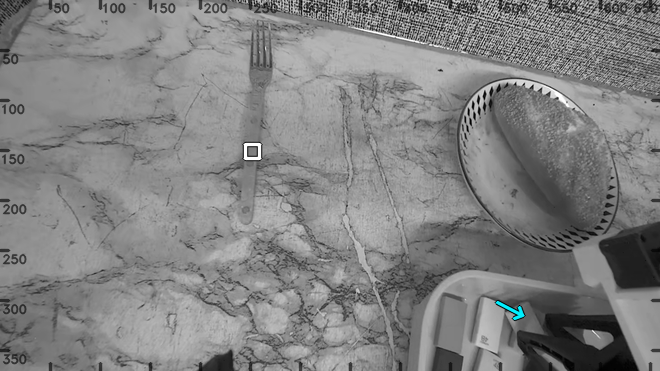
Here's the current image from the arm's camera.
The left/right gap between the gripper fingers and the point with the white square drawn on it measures 12 cm left.
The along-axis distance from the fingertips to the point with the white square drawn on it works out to 22 cm.
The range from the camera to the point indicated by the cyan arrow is 28 cm.
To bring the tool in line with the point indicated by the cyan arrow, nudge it right.
